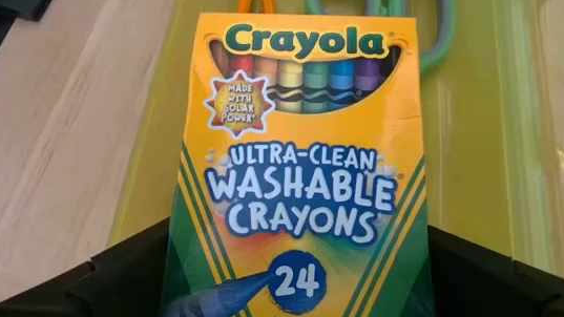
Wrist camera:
### what is distance of the point at [74, 254] to the camera
Report lengths in cm. Digits only.
15.0

### what is distance of the point at [495, 1] to the camera
Report lengths in cm. Digits only.
17.8

### what is distance of the point at [320, 307] to the camera
Report lengths in cm. Digits only.
8.1

### what is distance of the point at [387, 291] to the camera
Report lengths in cm. Digits only.
8.3

### what is distance of the point at [292, 124] to the camera
Report lengths in cm. Digits only.
9.3

### what is distance of the point at [539, 23] to the camera
Report lengths in cm. Digits only.
17.2

